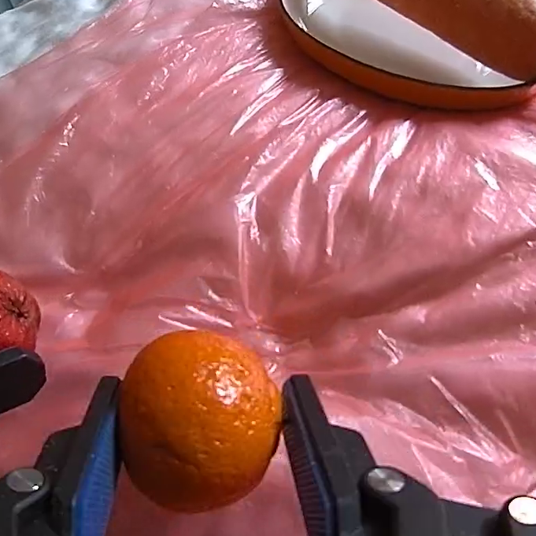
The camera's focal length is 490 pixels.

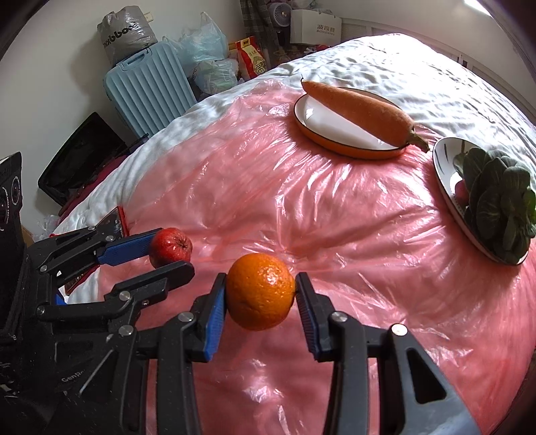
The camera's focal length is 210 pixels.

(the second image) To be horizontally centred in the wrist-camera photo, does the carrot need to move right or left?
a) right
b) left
b)
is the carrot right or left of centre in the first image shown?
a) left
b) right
b)
